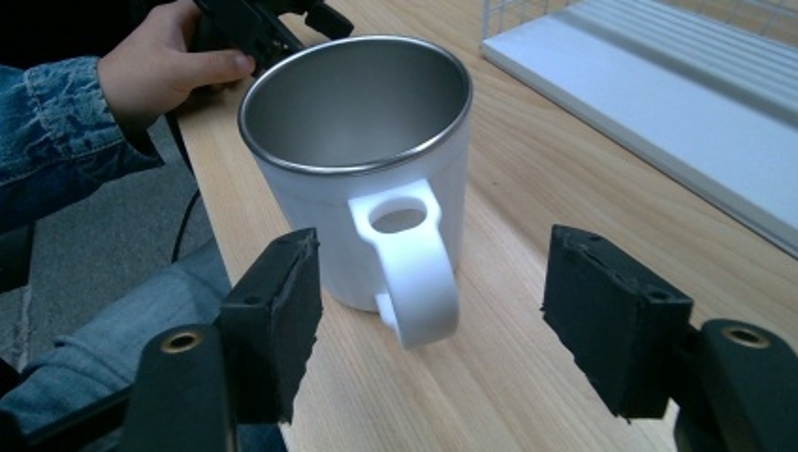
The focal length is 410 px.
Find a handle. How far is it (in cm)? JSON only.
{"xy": [394, 213], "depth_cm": 14.0}
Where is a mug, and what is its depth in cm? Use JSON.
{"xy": [356, 110], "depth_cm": 18.5}
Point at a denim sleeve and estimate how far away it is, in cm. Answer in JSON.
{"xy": [68, 151], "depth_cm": 28.6}
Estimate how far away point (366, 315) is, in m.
0.204
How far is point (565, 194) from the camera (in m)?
0.241
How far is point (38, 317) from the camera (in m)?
0.979
